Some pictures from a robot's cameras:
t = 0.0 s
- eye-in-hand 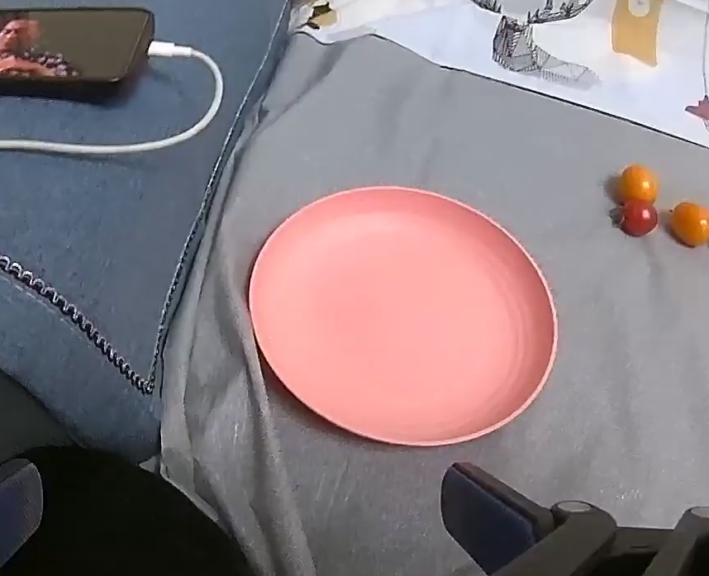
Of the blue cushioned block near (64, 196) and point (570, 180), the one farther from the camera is point (570, 180).
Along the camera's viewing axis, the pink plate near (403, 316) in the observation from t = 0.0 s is 0.406 m out.
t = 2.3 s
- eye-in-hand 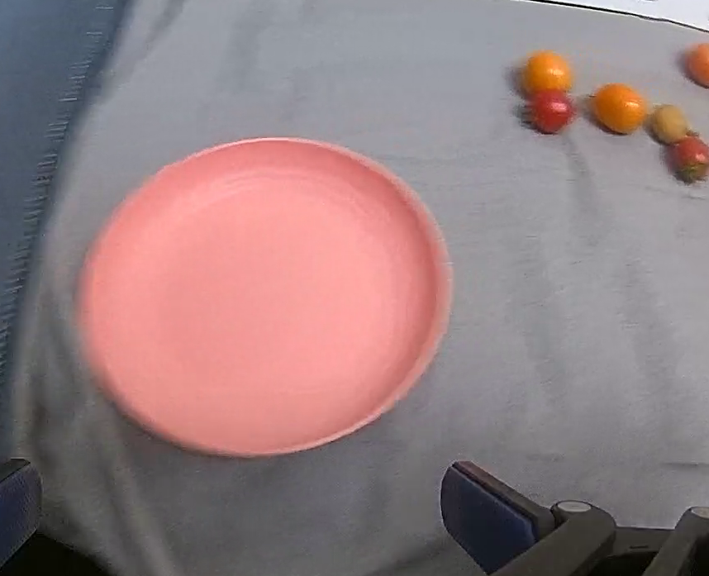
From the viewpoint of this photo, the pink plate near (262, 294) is 0.346 m away.
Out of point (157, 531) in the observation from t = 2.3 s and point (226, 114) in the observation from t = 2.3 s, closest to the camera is point (157, 531) in the observation from t = 2.3 s.
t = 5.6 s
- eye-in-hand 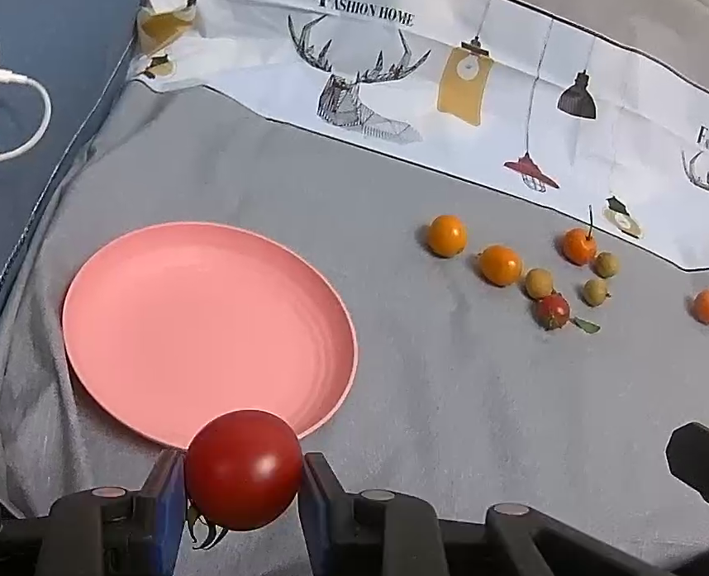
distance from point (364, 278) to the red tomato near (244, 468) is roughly 0.397 m
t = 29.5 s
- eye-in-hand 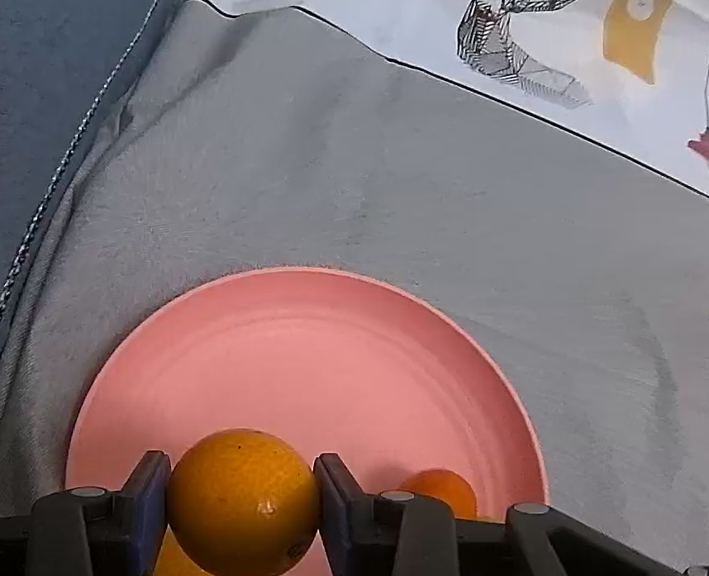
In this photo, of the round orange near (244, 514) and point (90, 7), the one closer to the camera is the round orange near (244, 514).
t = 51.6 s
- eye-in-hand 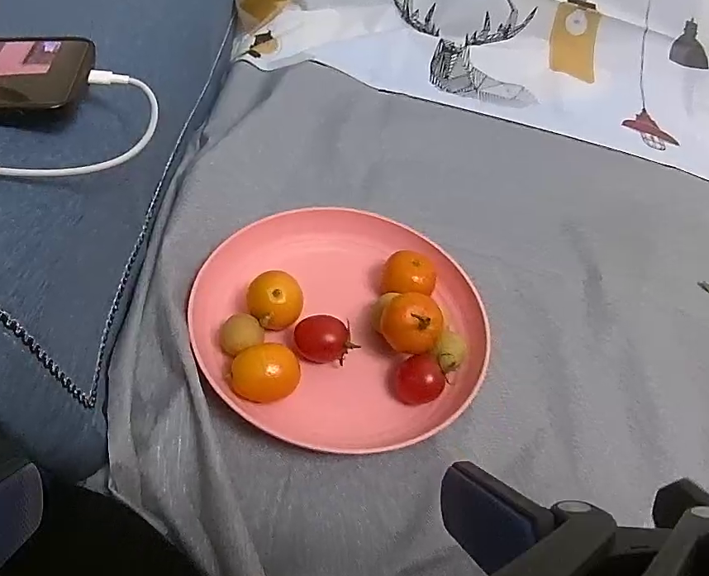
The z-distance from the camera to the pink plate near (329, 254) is 0.456 m.
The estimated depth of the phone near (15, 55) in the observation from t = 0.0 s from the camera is 0.280 m.
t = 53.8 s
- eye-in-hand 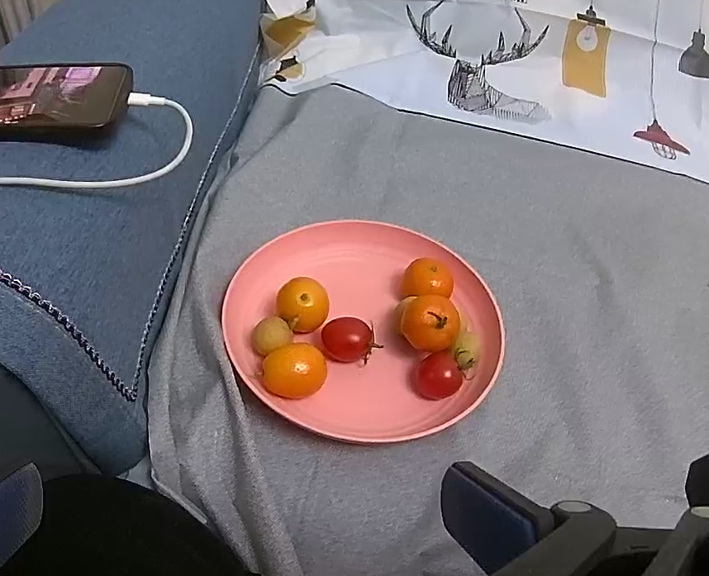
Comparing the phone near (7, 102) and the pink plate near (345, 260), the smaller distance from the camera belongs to the phone.
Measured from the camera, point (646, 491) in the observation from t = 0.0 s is 0.355 m away.
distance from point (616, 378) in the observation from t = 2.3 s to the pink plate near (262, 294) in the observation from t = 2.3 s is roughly 0.211 m
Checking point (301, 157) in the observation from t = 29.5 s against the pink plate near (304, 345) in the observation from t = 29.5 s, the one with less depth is the pink plate near (304, 345) in the observation from t = 29.5 s.
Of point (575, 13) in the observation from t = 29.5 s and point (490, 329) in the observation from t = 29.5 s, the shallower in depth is point (490, 329) in the observation from t = 29.5 s.
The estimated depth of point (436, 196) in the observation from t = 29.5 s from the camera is 0.374 m.
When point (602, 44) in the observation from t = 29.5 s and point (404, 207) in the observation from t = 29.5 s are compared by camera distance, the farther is point (602, 44) in the observation from t = 29.5 s.
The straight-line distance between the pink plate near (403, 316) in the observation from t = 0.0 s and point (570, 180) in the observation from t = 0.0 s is 0.232 m.
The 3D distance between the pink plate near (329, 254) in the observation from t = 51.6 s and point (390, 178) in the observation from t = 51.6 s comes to 0.122 m.
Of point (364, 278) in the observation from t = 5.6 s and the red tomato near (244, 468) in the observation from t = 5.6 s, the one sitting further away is point (364, 278) in the observation from t = 5.6 s.
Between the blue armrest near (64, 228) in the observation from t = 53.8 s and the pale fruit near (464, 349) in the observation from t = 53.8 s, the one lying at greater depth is the pale fruit.
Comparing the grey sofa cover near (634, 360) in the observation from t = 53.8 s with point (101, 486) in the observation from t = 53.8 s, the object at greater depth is the grey sofa cover near (634, 360) in the observation from t = 53.8 s.
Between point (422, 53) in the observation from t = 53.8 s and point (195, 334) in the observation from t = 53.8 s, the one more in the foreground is point (195, 334) in the observation from t = 53.8 s.
